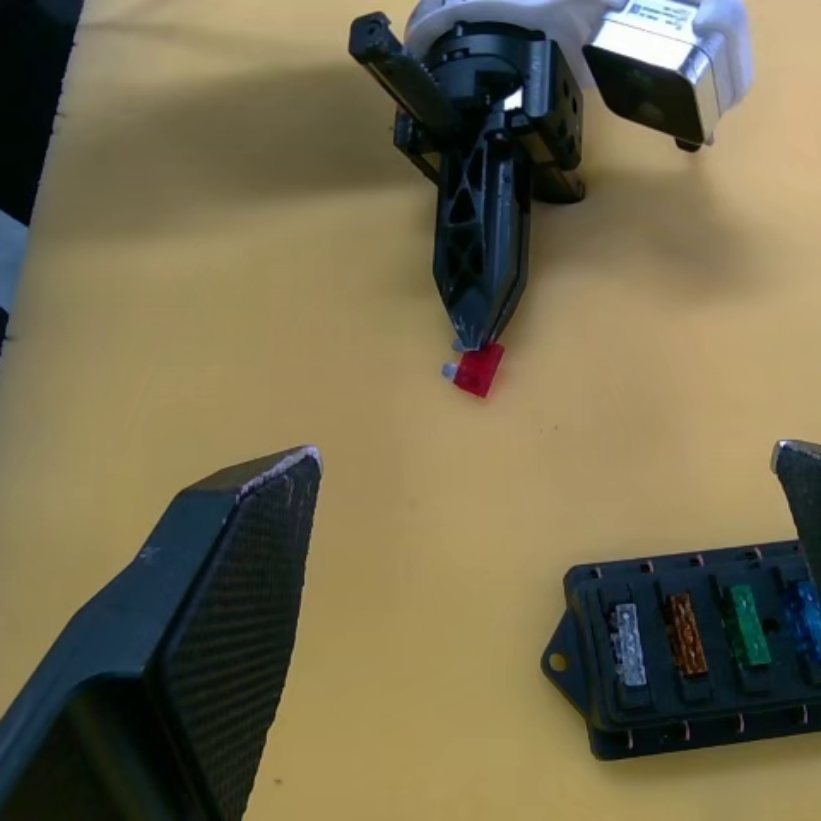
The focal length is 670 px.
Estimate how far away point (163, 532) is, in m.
0.069
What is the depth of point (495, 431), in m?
0.220
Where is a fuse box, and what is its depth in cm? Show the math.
Pixel: (720, 642)
Opposite edges: (683, 555), (711, 745)
Span in pixels = sqrt((711 - 683)**2 + (745 - 555)**2) = 192 px
Physical span ~ 5.1 cm
Depth = focal length * physical span / span in pixels = 670 * 5.1 / 192 = 17.8 cm
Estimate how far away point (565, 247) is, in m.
0.255
